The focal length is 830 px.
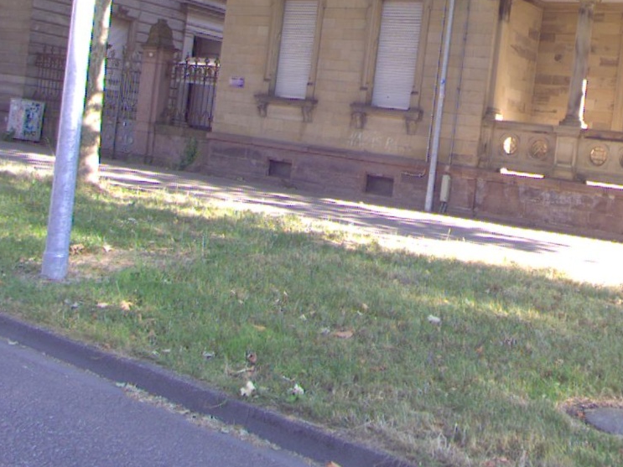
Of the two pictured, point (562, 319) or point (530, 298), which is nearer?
point (562, 319)

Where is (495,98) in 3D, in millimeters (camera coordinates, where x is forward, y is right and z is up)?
(14675, 3365, 2360)

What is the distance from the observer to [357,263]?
846 centimetres

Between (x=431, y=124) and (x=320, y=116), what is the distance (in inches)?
106

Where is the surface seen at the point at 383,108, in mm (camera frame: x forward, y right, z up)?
(16209, 1439, 2379)

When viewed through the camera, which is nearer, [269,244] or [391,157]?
[269,244]

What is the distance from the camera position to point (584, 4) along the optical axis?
44.2 feet

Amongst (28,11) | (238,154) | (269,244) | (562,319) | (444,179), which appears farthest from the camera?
(28,11)

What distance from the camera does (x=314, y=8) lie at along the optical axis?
56.9ft

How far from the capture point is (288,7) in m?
17.8

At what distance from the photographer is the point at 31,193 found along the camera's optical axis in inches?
465

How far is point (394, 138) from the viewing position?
52.1ft

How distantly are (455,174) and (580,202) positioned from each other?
246cm

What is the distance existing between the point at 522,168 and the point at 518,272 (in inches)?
230

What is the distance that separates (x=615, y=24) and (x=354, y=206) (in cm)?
600

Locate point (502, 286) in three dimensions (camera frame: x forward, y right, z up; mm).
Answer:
(7961, 1869, -503)

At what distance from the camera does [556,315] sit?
6.78m

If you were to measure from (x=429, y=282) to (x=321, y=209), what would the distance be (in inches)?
243

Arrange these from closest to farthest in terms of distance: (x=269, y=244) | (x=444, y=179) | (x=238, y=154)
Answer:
(x=269, y=244), (x=444, y=179), (x=238, y=154)

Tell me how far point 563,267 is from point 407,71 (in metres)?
7.52

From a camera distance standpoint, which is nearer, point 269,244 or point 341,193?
point 269,244

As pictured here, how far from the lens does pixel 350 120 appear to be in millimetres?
16522

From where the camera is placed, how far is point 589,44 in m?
13.6
